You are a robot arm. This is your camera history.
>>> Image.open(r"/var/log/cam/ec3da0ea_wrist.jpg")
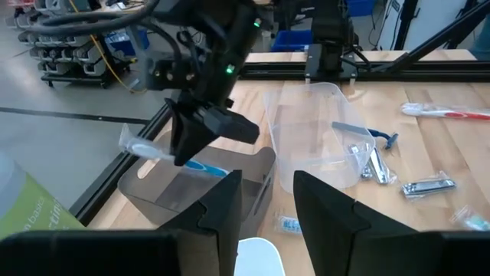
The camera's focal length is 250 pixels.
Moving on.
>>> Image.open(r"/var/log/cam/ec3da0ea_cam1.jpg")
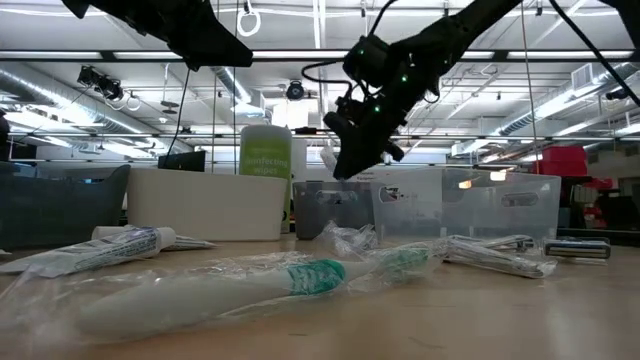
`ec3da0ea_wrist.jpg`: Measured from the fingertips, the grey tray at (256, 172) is 285 millimeters away.
